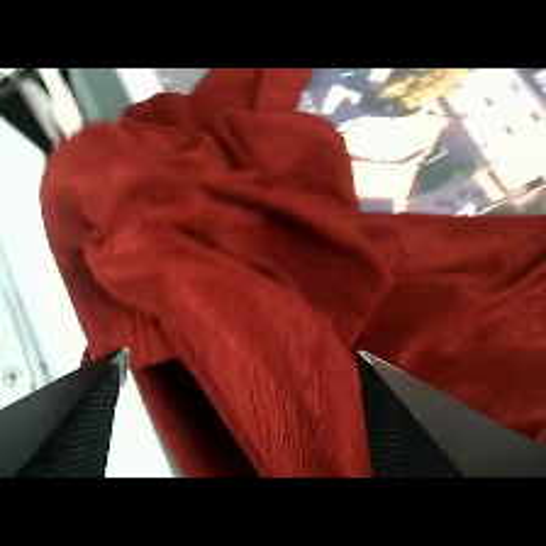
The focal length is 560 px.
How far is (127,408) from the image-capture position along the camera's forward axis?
0.493 metres

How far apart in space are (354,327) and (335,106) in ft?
0.696

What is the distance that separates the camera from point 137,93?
0.563 m

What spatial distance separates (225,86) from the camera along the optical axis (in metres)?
0.530

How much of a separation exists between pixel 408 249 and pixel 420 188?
6.1 centimetres

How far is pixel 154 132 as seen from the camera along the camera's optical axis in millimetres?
491

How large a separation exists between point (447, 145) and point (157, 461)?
0.359 metres

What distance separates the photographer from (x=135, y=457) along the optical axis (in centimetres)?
48.0

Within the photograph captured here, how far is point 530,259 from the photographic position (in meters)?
0.419

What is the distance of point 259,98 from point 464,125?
0.178 m

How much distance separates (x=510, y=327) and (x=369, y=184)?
16.3 centimetres

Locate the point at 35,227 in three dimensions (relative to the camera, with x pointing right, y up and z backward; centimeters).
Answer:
(-20.2, 7.6, -56.4)

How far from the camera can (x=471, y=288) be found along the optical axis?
0.418m

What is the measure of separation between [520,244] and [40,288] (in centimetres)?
42.6

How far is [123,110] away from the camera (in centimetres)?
54.4

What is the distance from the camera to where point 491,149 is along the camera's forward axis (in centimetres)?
45.3

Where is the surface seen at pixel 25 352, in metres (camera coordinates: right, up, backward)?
(-0.201, -0.047, -0.535)

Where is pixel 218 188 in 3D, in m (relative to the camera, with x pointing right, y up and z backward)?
(-0.014, 0.088, -0.428)
